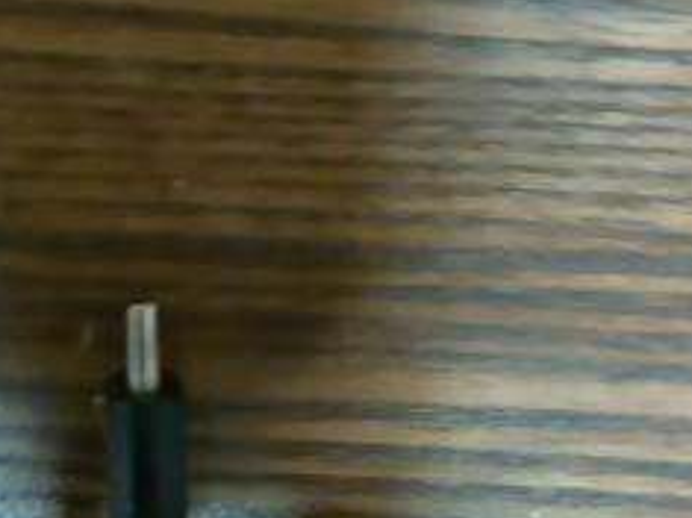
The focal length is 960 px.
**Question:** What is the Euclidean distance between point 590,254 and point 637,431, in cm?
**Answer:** 2.0 cm.

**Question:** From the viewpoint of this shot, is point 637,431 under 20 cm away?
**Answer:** Yes.

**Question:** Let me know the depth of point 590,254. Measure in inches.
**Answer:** 3.6 in.

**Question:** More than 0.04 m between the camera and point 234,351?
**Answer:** Yes.

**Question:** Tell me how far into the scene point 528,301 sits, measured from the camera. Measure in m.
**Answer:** 0.092 m.

